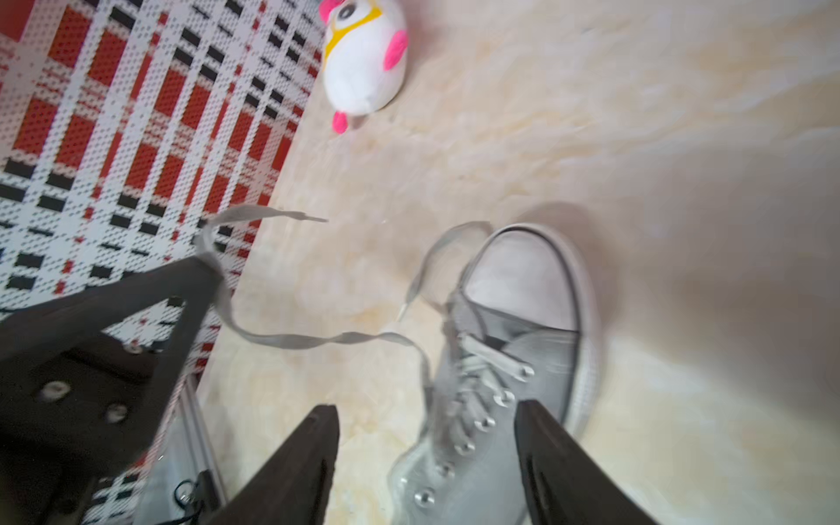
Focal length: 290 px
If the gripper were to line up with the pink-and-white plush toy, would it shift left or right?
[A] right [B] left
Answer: B
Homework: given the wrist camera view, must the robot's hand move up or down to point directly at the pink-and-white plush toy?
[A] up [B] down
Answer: A
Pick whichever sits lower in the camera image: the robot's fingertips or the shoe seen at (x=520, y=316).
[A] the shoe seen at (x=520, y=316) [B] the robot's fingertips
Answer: B
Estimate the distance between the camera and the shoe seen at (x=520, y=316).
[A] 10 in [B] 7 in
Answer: B
